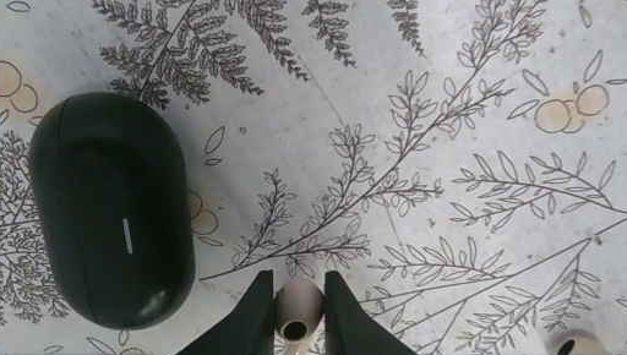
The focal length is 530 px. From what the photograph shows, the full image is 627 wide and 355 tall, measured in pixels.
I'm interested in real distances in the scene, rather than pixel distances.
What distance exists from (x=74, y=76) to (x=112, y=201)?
3.9cm

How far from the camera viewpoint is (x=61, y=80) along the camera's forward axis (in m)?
0.144

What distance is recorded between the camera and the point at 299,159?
0.487ft

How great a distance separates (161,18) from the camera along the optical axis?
0.138 m

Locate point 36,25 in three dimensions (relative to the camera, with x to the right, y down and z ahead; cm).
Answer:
(-7.3, -4.0, 14.0)

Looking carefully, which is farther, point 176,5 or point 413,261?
point 413,261

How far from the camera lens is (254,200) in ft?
0.502

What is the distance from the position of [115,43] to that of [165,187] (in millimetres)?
41

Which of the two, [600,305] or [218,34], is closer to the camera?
[218,34]

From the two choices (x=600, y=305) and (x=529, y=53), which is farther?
(x=600, y=305)

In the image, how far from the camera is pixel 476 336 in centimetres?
16.5

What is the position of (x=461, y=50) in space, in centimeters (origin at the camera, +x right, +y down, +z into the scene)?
(3.8, -3.2, 13.7)

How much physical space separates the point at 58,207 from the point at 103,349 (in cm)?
6.5

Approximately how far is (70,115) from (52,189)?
19mm

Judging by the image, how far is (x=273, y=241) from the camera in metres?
0.157

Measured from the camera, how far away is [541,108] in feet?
0.463

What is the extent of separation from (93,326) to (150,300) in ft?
0.144

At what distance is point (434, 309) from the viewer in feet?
0.532

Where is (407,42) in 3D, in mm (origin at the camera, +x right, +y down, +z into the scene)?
(24, -34, 137)

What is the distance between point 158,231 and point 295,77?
54mm

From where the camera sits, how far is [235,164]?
0.491 ft
